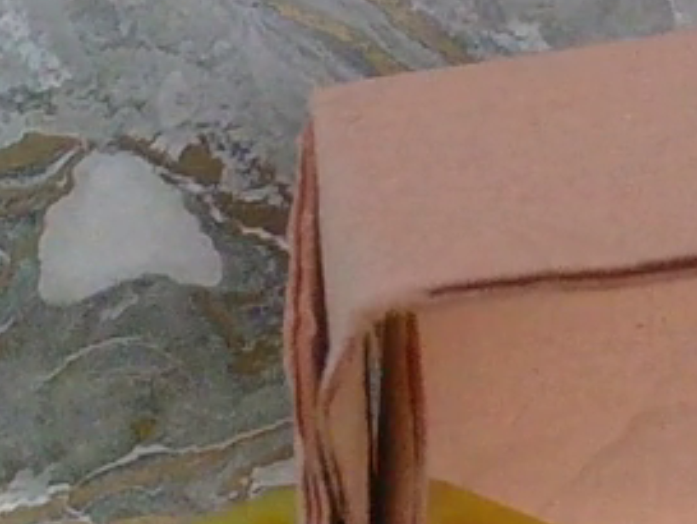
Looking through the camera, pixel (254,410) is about 0.128 metres away.
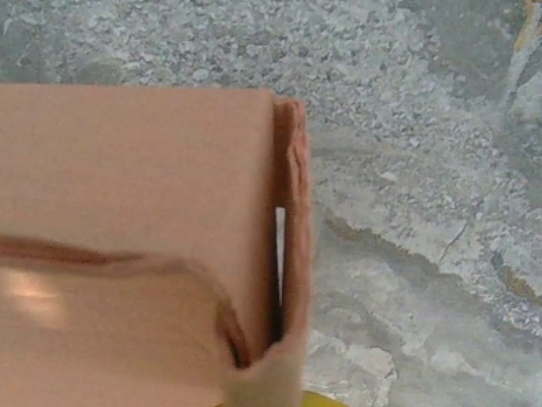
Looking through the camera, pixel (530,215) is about 0.127 metres away.
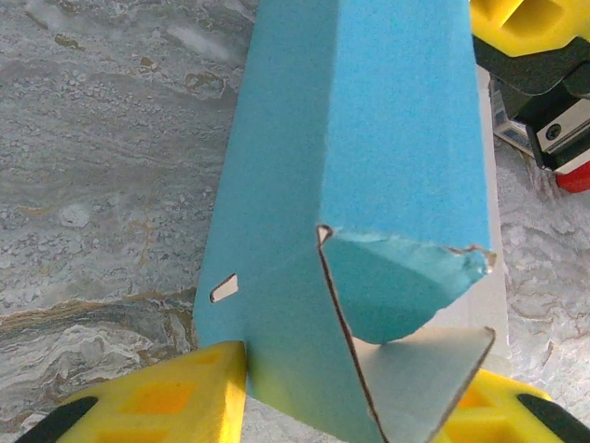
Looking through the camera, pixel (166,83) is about 0.185 metres away.
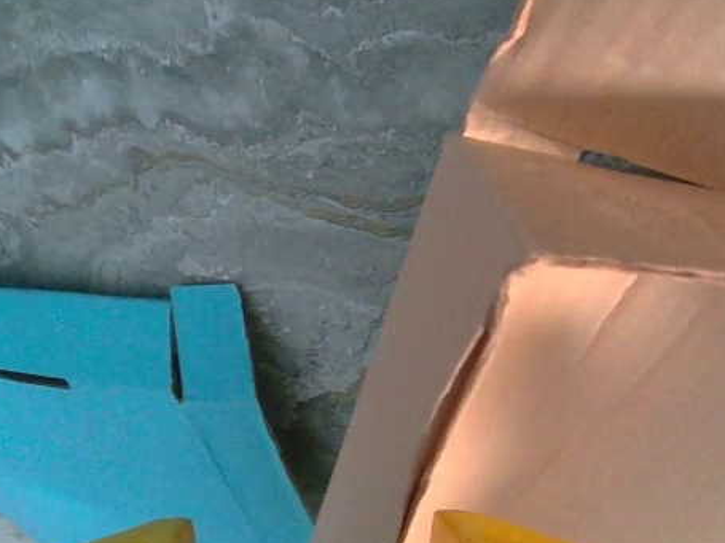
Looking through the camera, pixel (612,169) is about 0.108 metres away.
